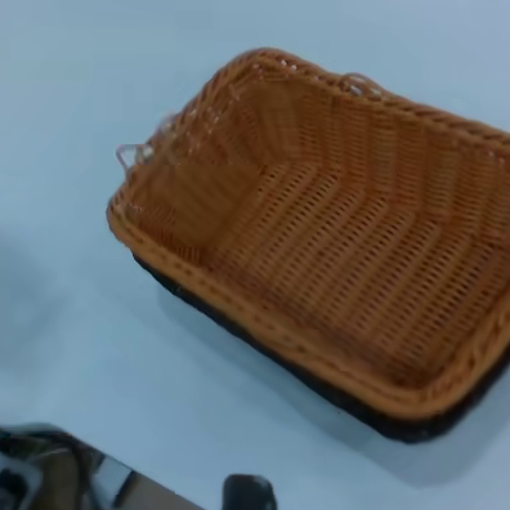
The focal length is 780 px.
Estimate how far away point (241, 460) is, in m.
0.595
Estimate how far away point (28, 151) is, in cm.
81.7
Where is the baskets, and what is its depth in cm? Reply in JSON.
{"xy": [367, 246], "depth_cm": 62.4}
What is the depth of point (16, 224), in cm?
77.8
